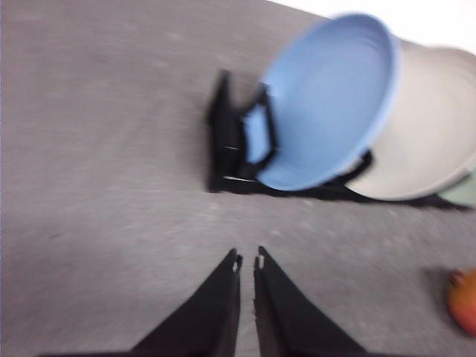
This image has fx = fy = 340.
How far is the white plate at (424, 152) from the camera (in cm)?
39.3
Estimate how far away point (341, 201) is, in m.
0.442
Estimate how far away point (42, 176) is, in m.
0.329
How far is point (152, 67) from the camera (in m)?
0.468
